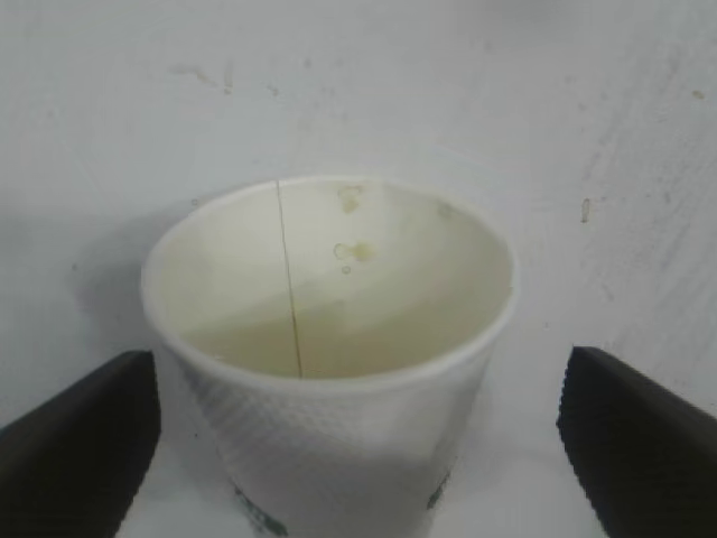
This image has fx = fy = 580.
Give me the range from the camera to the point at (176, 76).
15.9 centimeters

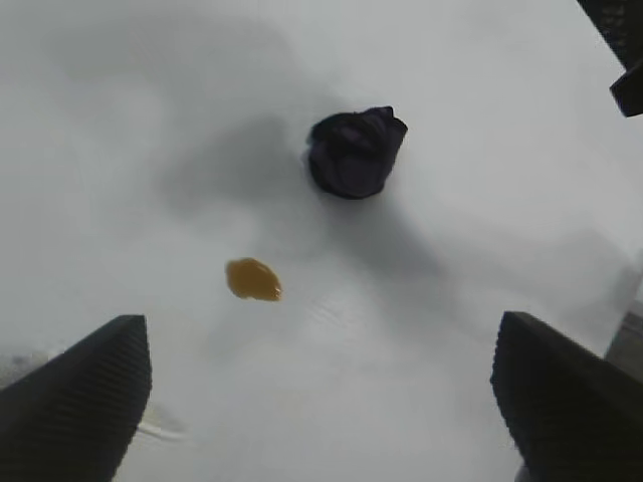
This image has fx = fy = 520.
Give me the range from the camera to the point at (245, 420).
34.7 centimeters

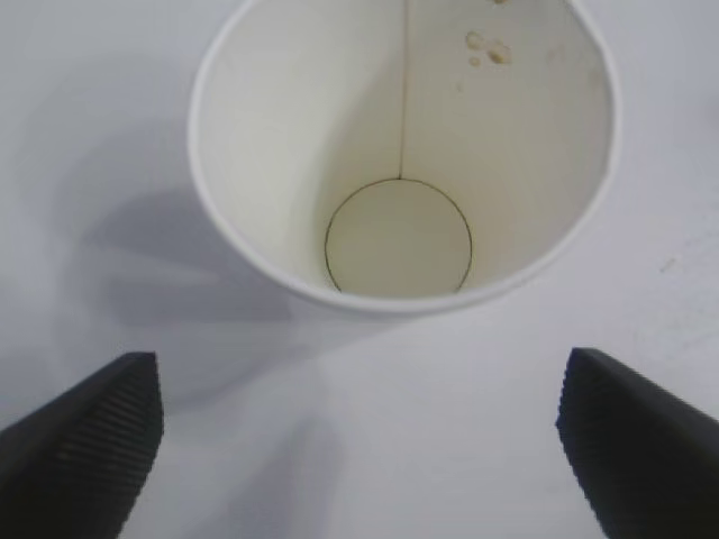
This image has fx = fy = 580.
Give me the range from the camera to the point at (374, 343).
25.3 centimeters

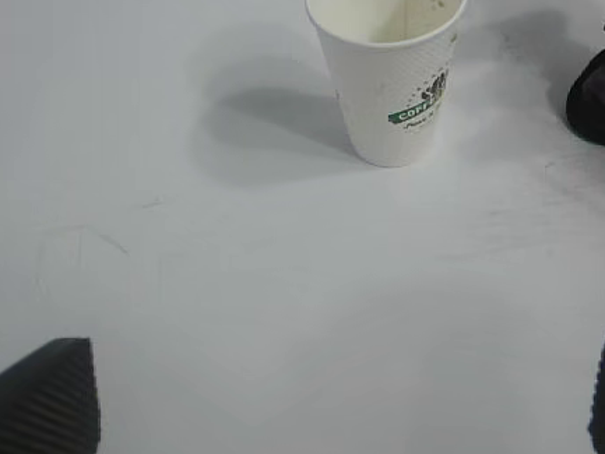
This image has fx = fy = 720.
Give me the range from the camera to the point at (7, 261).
47.3 centimeters

